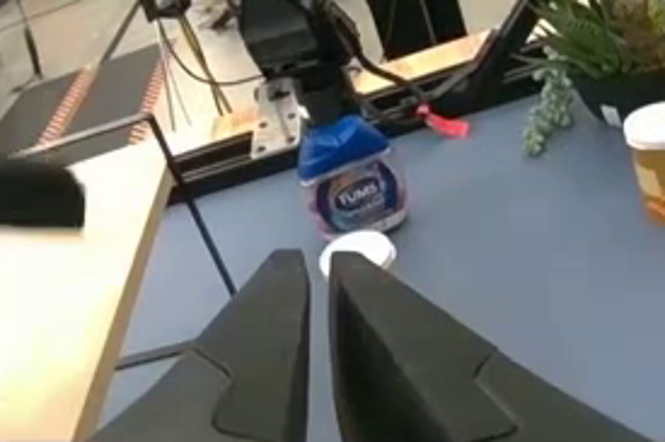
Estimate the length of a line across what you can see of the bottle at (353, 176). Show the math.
Real span ≈ 6.9 cm
Edge pixels: (302, 189), (394, 166)
Span in pixels = √((394 - 302)² + (189 - 166)²) = 95 px
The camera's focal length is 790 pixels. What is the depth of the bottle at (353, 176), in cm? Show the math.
Depth = focal length × real span / span in pixels = 790 × 6.9 / 95 = 57.4 cm
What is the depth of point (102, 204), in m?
0.472
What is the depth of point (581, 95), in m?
0.612
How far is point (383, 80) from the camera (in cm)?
79.4
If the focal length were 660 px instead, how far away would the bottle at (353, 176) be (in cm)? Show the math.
Depth = focal length × real span / span in pixels = 660 × 6.9 / 95 = 47.9 cm
